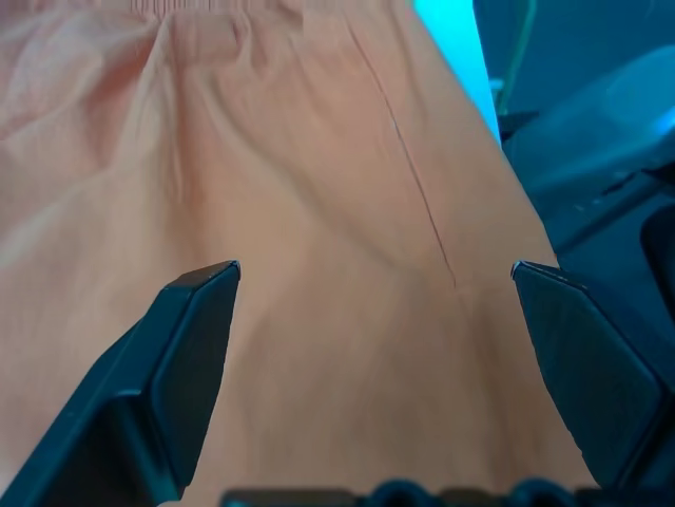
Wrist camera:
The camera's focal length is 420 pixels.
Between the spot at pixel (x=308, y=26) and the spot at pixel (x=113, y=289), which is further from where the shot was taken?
Of the spot at pixel (x=113, y=289) and the spot at pixel (x=308, y=26), the one sitting further away is the spot at pixel (x=308, y=26).
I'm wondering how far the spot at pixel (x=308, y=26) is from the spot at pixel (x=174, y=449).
As the crow flies, the spot at pixel (x=174, y=449) to the spot at pixel (x=308, y=26) is 7.6 inches.
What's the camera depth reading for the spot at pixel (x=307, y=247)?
The spot at pixel (x=307, y=247) appears at a camera distance of 5.9 inches.
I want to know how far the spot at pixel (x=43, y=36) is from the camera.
The camera is separated from the spot at pixel (x=43, y=36) by 8.2 inches.
